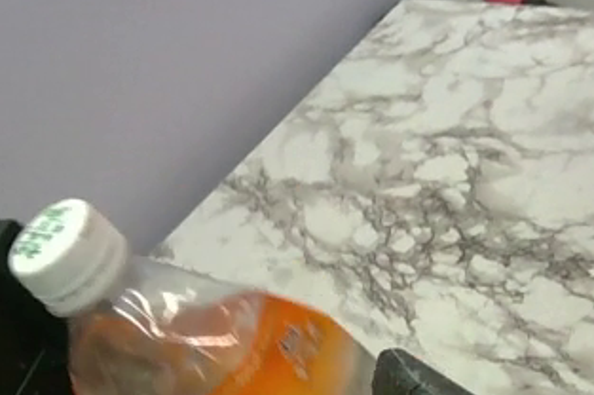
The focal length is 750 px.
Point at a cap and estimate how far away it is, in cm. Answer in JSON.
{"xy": [69, 255], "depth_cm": 20.9}
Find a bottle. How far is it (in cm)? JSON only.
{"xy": [224, 388], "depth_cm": 22.2}
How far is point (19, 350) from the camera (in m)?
0.300
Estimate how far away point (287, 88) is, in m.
0.997
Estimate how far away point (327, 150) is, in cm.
86.0
